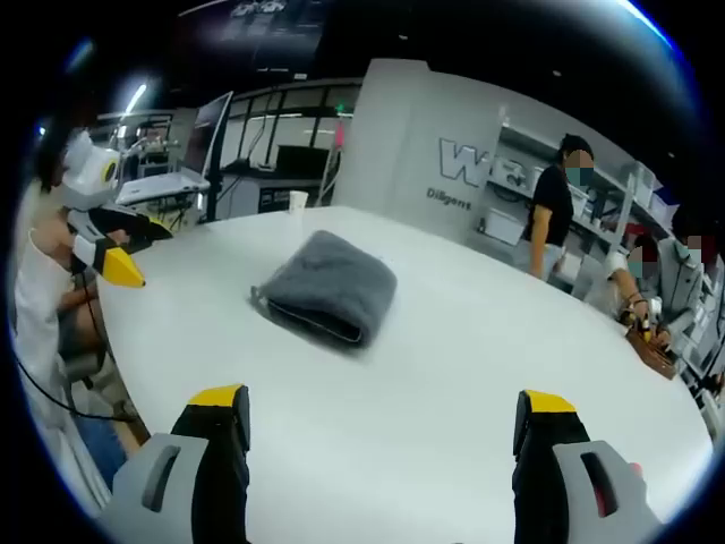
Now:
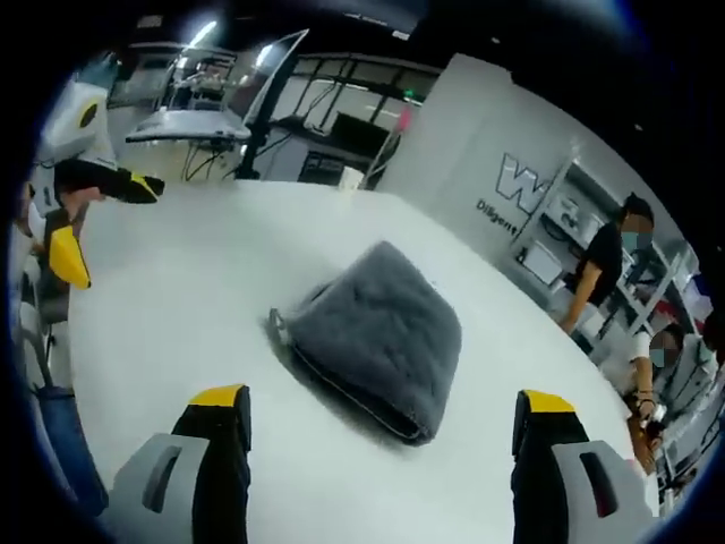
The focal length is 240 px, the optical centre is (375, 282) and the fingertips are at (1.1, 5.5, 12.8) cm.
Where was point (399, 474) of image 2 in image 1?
[354, 372]
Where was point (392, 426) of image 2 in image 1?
[342, 334]
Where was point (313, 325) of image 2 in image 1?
[279, 286]
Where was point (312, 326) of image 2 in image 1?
[278, 287]
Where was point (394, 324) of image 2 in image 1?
[332, 273]
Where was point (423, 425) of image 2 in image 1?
[361, 327]
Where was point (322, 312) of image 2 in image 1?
[284, 278]
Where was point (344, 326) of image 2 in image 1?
[299, 282]
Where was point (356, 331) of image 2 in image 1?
[307, 283]
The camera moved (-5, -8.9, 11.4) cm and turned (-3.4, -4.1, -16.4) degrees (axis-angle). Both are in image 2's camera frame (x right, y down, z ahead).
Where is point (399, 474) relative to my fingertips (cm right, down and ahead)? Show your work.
In image 1: (354, 372)
Lens distortion: too large to triangulate
Estimated depth ≈ 16.2 cm
Right of the camera ≈ 2.1 cm
Down from the camera ≈ 17.1 cm
Offset = (right, down, depth) - fingertips = (2.1, 17.1, 16.2) - (1.1, 5.5, 12.8) = (1.0, 11.6, 3.4) cm
Would closing now pinch that exact spot? no
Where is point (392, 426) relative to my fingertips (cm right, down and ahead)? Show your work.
In image 1: (342, 334)
Lens distortion: too large to triangulate
Estimated depth ≈ 18.2 cm
Right of the camera ≈ 1.5 cm
Down from the camera ≈ 12.6 cm
Offset = (right, down, depth) - fingertips = (1.5, 12.6, 18.2) - (1.1, 5.5, 12.8) = (0.4, 7.1, 5.4) cm
Would closing now pinch that exact spot? no
